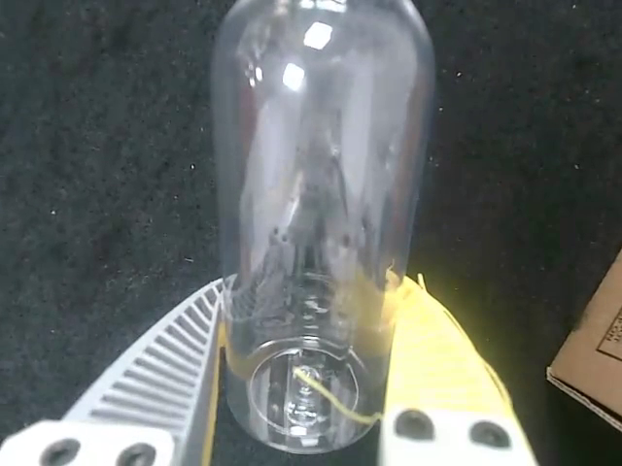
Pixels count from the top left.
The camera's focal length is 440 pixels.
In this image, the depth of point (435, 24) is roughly 15 cm.
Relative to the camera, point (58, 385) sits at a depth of 15 cm.
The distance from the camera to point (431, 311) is 13 cm.
